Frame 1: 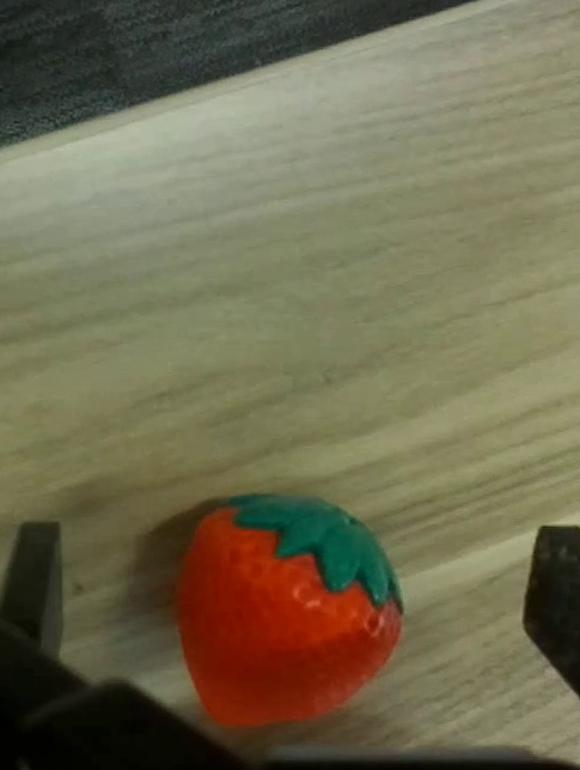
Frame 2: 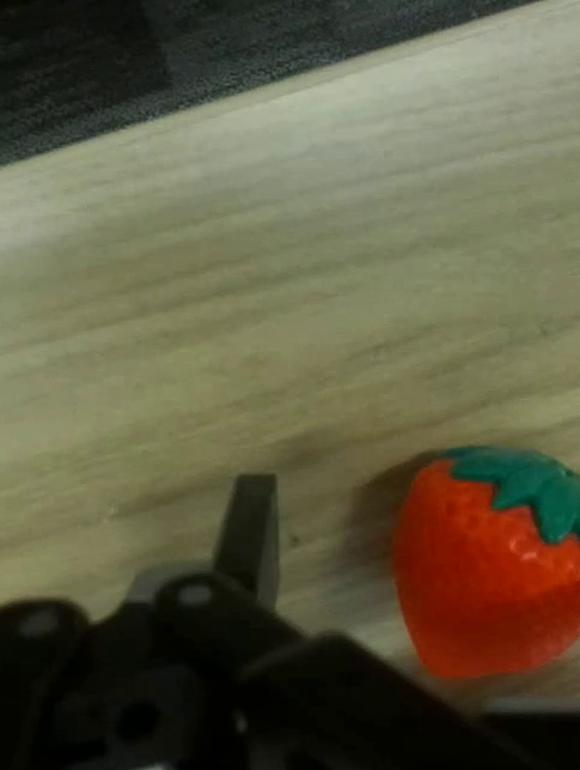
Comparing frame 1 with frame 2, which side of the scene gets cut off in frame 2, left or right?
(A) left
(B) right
(B)
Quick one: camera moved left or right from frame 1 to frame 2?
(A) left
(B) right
(A)
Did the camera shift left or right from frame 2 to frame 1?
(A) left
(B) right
(B)
